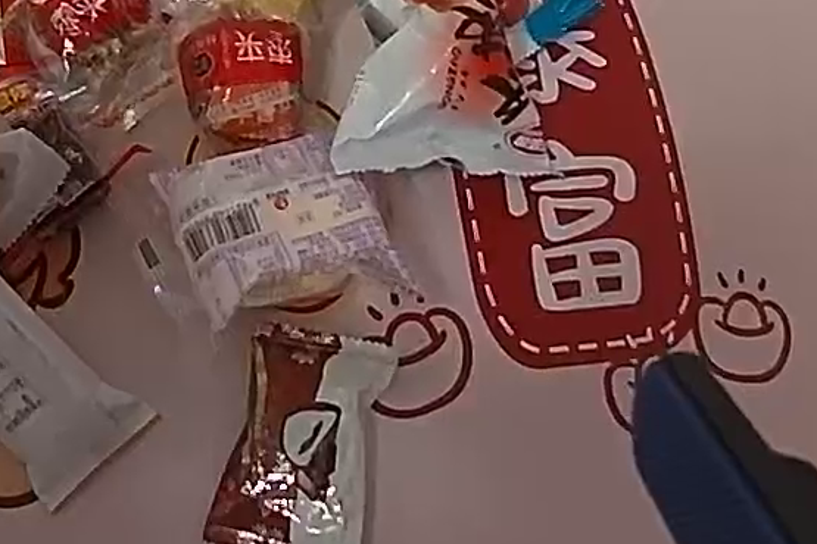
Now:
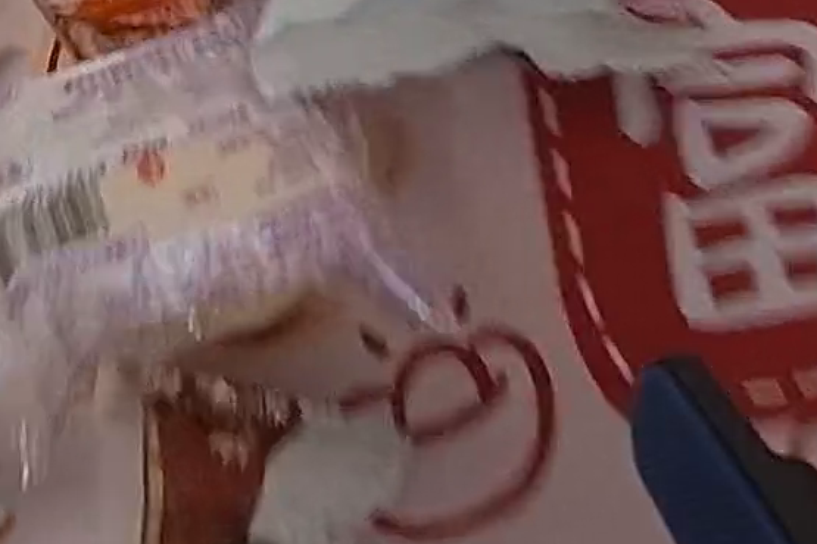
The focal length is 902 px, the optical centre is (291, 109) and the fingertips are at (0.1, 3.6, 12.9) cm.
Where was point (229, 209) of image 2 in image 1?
[321, 224]
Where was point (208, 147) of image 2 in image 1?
[308, 195]
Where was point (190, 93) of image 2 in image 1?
[296, 170]
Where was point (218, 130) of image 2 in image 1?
[313, 187]
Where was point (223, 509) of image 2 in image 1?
[299, 391]
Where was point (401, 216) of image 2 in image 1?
[390, 248]
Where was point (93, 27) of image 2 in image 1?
[222, 136]
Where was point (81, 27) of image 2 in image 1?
[221, 137]
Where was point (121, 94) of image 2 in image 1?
[259, 169]
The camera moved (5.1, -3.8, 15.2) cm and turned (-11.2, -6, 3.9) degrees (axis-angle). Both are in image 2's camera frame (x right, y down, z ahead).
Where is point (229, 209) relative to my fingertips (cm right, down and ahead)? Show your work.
Same point in image 1: (321, 224)
Lens distortion: small
Corrected for the turn = (321, 224) rotated by (11.2, 6, -3.9) degrees = (418, 42)
Shift in x = 418 - 229 = 189 px
Pixels from centre = 418 - 291 = 127 px
Depth = (focal length × move right - pixels from centre × move ahead) / shift = (902 × 5.1 - 127 × 15.2) / 189 = (4600.2 - 1930.4) / 189 = 2669.8 / 189 = 14.1 cm
Right of the camera = (x - centre x) × depth / focal length = (229 - 291) × 14.1 / 902 = -1.0 cm
Down from the camera = (y - centre y) × depth / focal length = (209 - 109) × 14.1 / 902 = 1.6 cm
Offset = (right, down, depth) - fingertips = (-1.0, 1.6, 14.1) - (0.1, 3.6, 12.9) = (-1.1, -2.0, 1.2) cm
Between the fingers? no
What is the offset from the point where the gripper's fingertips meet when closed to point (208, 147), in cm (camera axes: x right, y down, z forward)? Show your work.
Same point in image 1: (308, 195)
Lens distortion: small
Corrected for the turn = (308, 195) rotated by (11.2, 6, -3.9) degrees = (403, 13)
Shift in x = 403 - 208 = 195 px
Pixels from centre = 403 - 291 = 112 px
Depth = (focal length × move right - pixels from centre × move ahead) / shift = (902 × 5.1 - 112 × 15.2) / 195 = (4600.2 - 1702.4) / 195 = 2897.8 / 195 = 14.9 cm
Right of the camera = (x - centre x) × depth / focal length = (208 - 291) × 14.9 / 902 = -1.4 cm
Down from the camera = (y - centre y) × depth / focal length = (147 - 109) × 14.9 / 902 = 0.6 cm
Offset = (right, down, depth) - fingertips = (-1.4, 0.6, 14.9) - (0.1, 3.6, 12.9) = (-1.5, -3.0, 2.0) cm
Between the fingers? no
